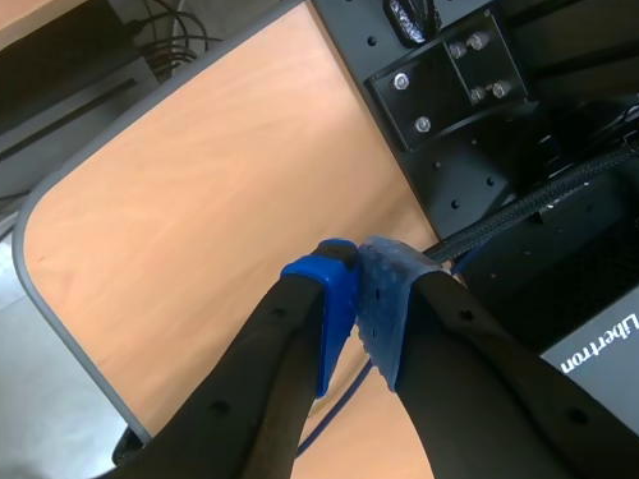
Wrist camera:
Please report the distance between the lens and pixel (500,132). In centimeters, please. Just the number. 34
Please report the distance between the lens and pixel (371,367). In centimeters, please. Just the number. 35
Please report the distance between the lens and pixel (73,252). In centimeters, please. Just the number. 30
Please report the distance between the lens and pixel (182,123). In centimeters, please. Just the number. 31
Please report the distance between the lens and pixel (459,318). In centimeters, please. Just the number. 9
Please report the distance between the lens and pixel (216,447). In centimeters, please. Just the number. 6
